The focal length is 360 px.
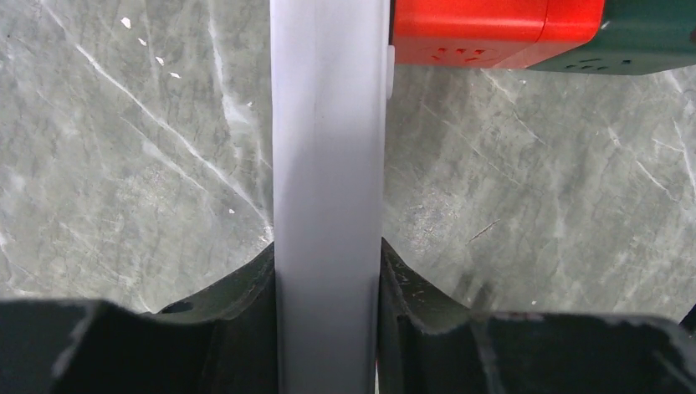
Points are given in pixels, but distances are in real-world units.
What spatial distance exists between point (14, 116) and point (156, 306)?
0.110 metres

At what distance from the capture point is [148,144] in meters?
0.170

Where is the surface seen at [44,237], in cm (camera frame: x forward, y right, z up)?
(17.7, -15.0, -2.0)

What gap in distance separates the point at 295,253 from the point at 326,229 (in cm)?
1.1

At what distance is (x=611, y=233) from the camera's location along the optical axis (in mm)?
186

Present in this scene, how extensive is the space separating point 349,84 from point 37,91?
0.161 m

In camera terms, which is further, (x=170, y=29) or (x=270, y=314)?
(x=170, y=29)

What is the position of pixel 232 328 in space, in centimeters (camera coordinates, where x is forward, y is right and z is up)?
(6.7, -2.2, -2.4)

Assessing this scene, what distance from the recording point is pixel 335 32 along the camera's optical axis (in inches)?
3.48

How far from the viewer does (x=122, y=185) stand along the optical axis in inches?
6.83

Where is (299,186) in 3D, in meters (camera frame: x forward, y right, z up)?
(0.097, -0.013, 0.003)

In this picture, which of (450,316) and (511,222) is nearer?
(450,316)

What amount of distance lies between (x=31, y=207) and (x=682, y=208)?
32.7cm

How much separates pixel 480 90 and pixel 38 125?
8.16 inches

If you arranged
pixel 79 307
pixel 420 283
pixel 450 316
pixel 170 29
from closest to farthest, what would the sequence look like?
pixel 79 307 < pixel 450 316 < pixel 420 283 < pixel 170 29

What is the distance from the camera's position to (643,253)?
189 millimetres

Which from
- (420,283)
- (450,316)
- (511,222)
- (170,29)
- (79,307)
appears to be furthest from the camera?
(511,222)

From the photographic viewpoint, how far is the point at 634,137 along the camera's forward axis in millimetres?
176

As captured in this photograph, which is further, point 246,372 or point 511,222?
point 511,222

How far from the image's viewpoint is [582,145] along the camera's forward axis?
176mm

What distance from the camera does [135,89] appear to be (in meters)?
0.165

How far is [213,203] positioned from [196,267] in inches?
1.37

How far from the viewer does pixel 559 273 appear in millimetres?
189
